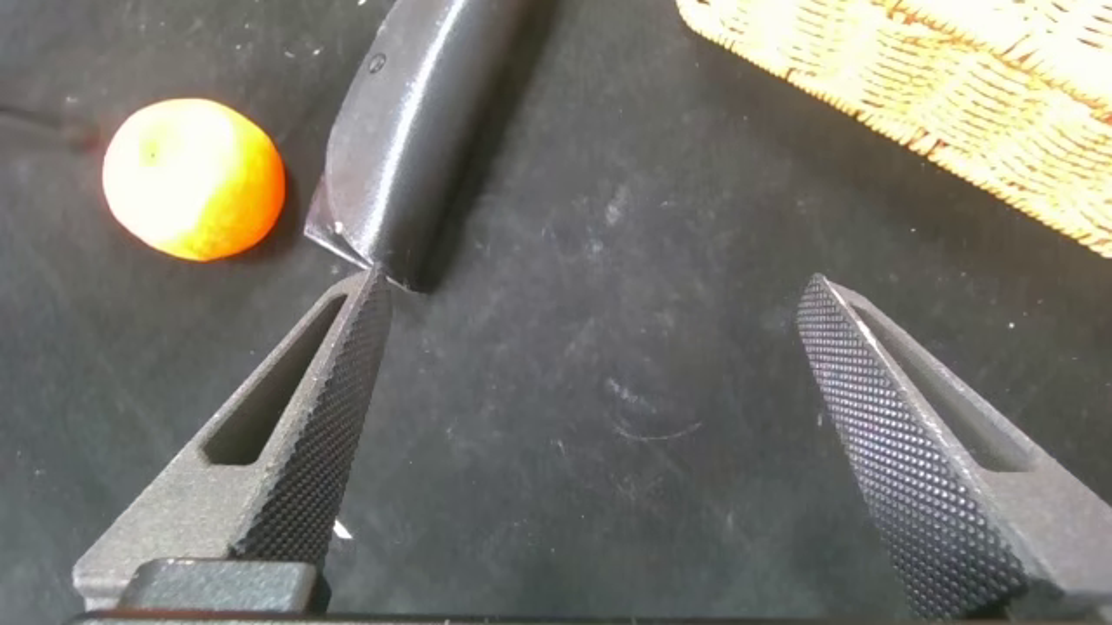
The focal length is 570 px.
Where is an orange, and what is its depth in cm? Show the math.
Position in the image: (195, 174)
Endpoints: (159, 248), (228, 110)
Size in the image = sqrt((228 - 159)^2 + (248 - 110)^2) = 154 px
True size: about 7.1 cm
Depth = focal length * true size / size in the image = 570 * 7.1 / 154 = 26.3 cm
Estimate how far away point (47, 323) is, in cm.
30.9
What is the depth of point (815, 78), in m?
0.223
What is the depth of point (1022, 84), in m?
0.161
